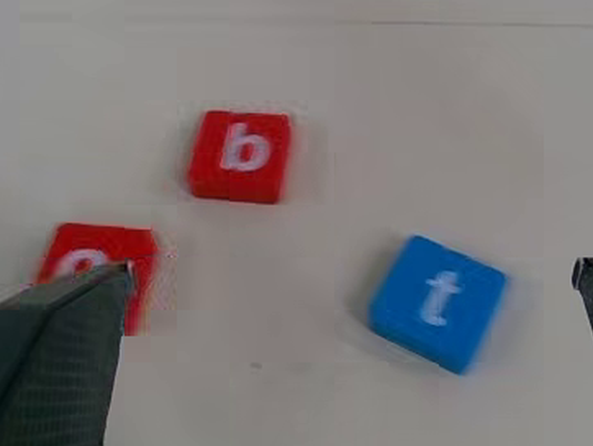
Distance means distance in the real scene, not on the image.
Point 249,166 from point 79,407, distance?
5.4 inches
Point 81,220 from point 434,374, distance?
4.9 inches
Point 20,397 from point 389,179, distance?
6.6 inches
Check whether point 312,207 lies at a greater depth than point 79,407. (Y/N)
Y
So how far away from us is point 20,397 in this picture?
2.6 inches
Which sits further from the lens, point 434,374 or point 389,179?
point 389,179
